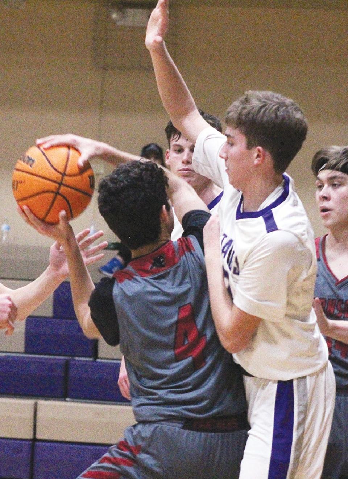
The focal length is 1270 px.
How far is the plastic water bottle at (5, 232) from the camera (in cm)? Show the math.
Edge pixels: (5, 219), (5, 241)
Physical span ≈ 24.9 cm
Span in pixels = 241 − 219 = 22 px
Distance from the camera = focal length × physical span / span in pixels = 1270 × 24.9 / 22 = 1437.4 cm
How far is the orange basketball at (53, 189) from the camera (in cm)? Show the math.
Edge pixels: (11, 184), (94, 184)
Physical span ≈ 29.1 cm
Span in pixels = 94 − 11 = 83 px
Distance from the camera = focal length × physical span / span in pixels = 1270 × 29.1 / 83 = 445.3 cm
